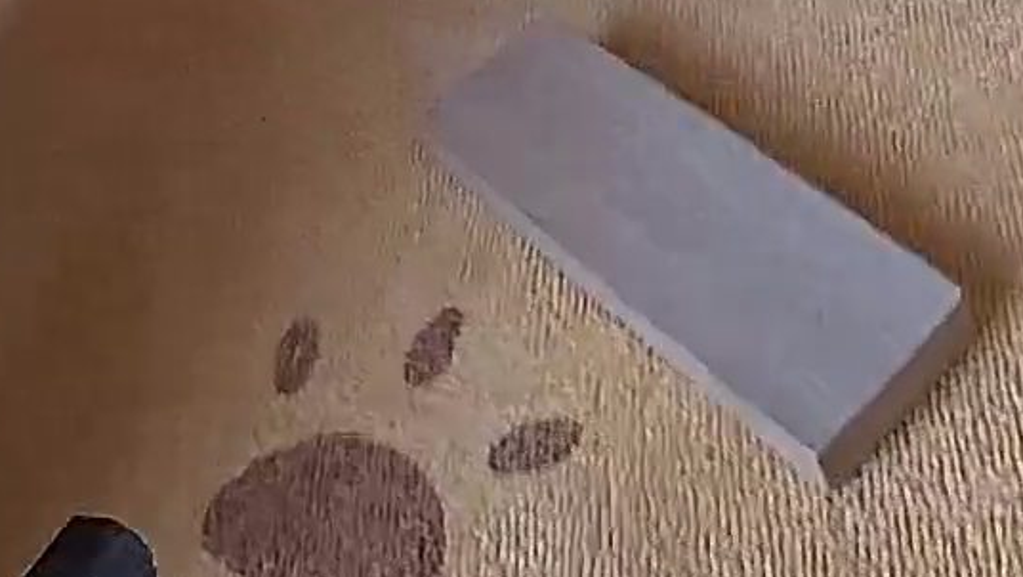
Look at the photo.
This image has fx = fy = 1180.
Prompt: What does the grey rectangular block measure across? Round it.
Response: 0.03 m

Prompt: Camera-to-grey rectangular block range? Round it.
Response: 0.16 m

